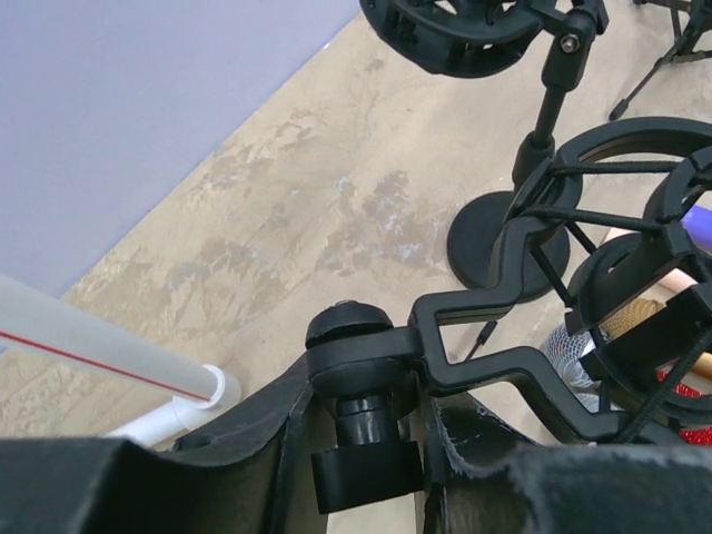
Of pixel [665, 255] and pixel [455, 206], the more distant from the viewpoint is pixel [455, 206].
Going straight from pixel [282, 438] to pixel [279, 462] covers 7 mm.
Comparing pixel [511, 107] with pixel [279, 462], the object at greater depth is pixel [511, 107].
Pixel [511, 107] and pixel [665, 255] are 460 mm apart.
